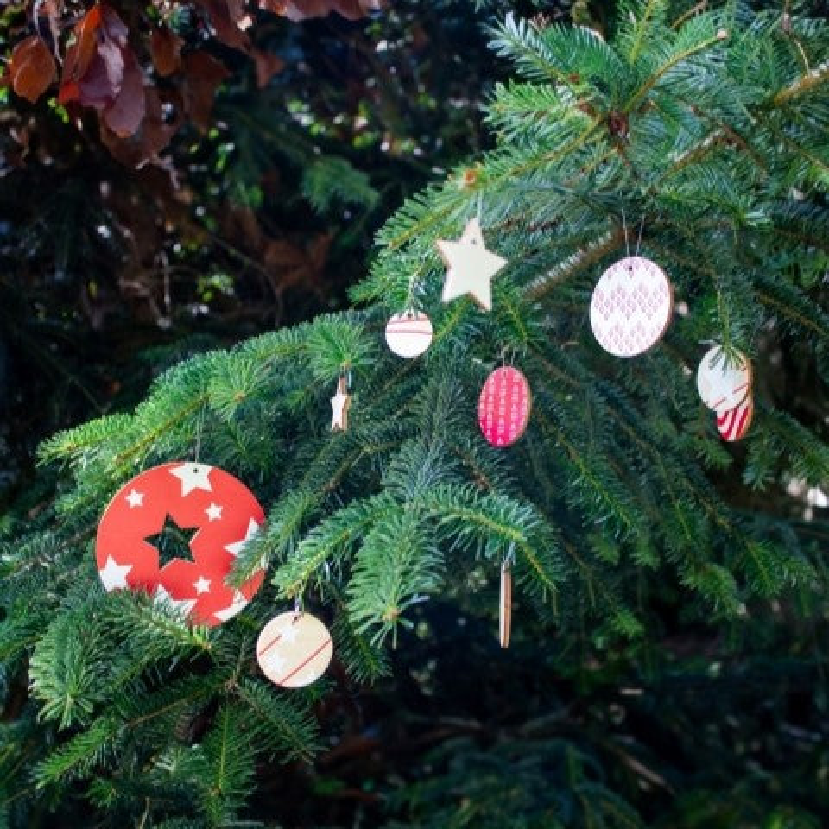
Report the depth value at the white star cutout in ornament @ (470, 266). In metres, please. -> About 1.085 metres from the camera.
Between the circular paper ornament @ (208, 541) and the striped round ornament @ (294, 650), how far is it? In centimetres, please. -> Approximately 9.0 centimetres.
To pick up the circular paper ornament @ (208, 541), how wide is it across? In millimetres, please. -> 106 millimetres or so.
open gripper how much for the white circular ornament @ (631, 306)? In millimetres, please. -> I'd estimate 61 millimetres.
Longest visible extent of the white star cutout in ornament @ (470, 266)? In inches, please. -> around 2.0 inches
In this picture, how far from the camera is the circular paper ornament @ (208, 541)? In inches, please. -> Roughly 46.9 inches from the viewpoint.
